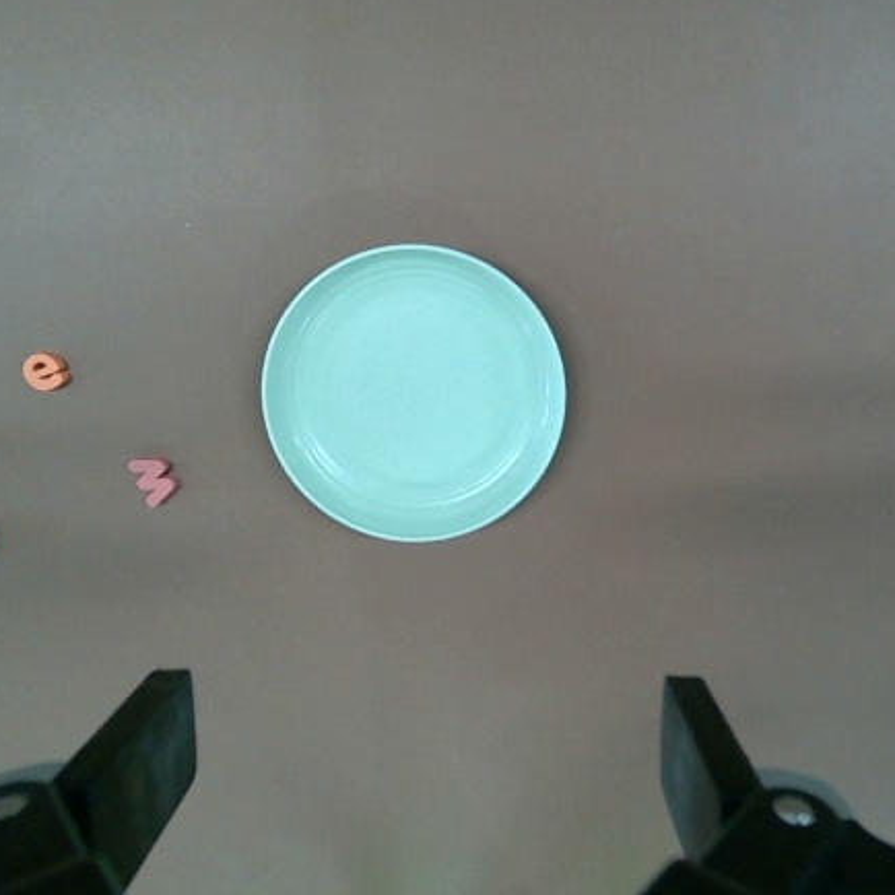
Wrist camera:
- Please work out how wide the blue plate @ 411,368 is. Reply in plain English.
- 19.8 cm
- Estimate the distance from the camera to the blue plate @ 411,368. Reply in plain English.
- About 53.9 cm.
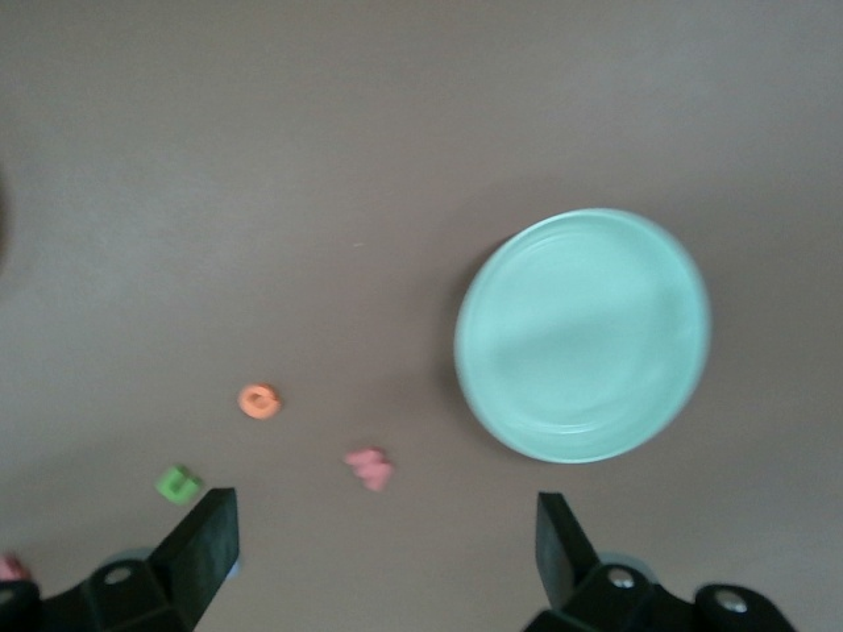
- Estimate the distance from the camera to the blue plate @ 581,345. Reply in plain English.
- About 41.3 cm.
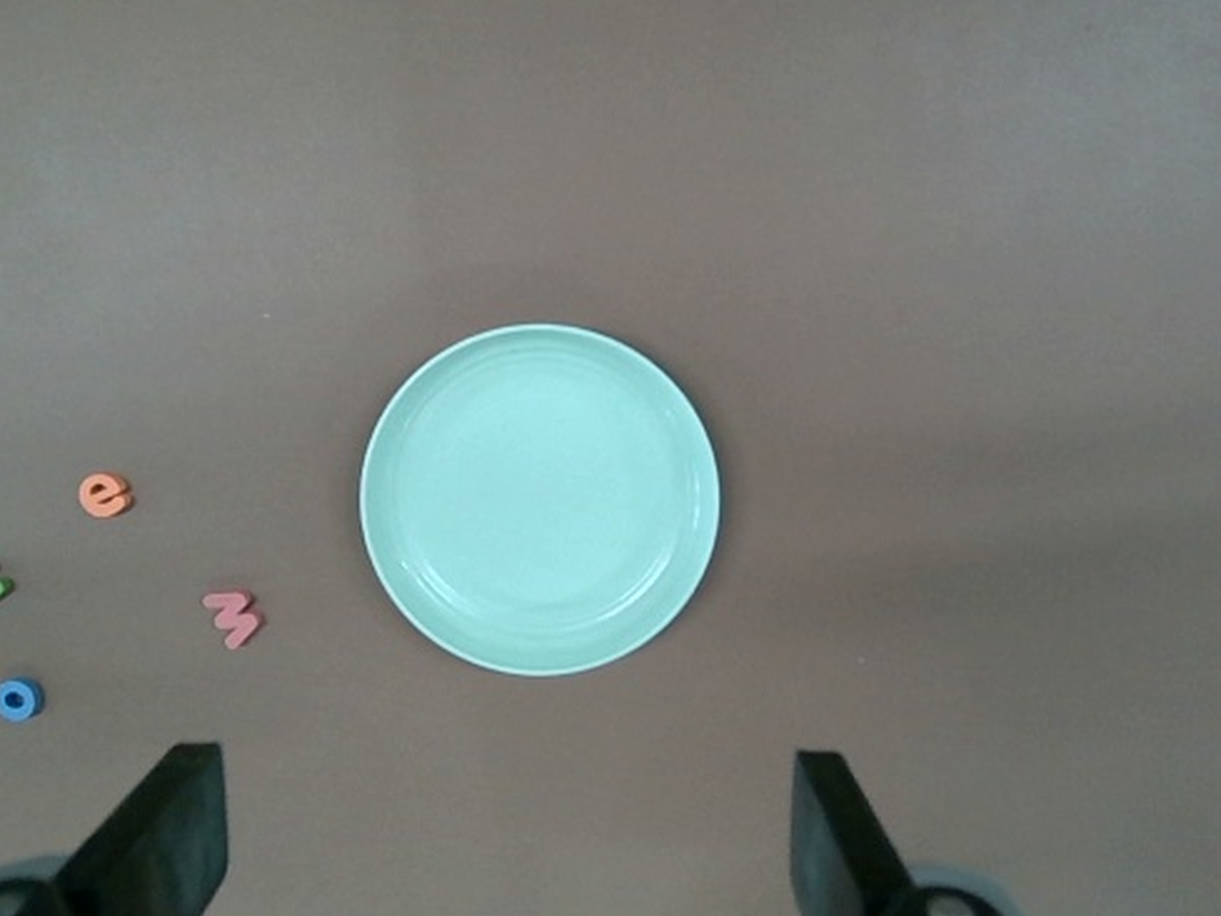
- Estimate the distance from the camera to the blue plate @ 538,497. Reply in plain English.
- About 55.5 cm.
